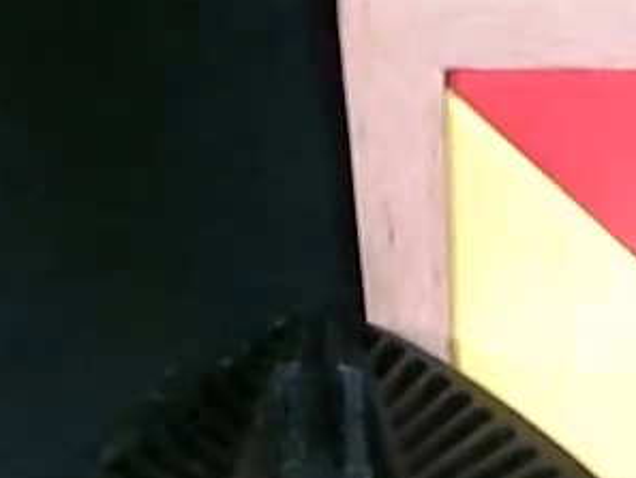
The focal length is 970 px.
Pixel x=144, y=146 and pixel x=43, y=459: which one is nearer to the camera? pixel x=144, y=146
